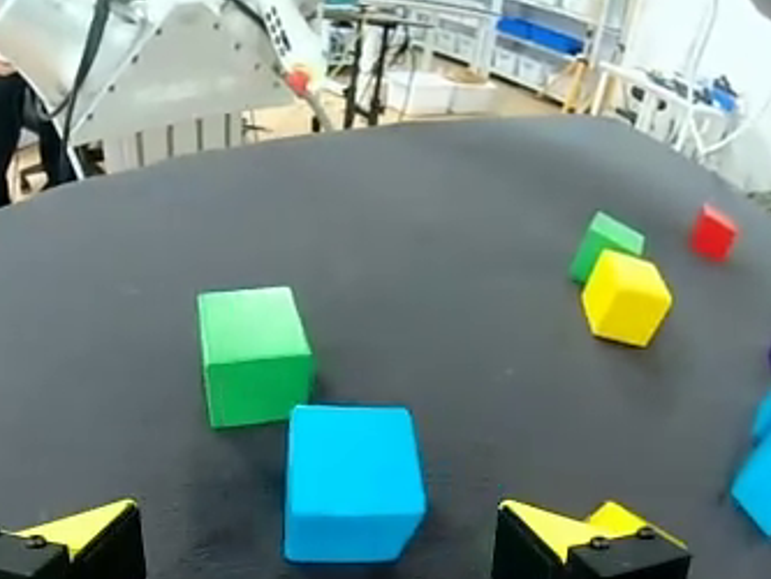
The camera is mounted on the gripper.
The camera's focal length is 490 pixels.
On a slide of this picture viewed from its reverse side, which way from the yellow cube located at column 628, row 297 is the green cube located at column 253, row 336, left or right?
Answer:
right
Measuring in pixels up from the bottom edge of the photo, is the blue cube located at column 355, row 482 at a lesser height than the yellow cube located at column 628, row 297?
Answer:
yes
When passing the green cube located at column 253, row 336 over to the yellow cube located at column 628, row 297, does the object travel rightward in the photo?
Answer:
yes
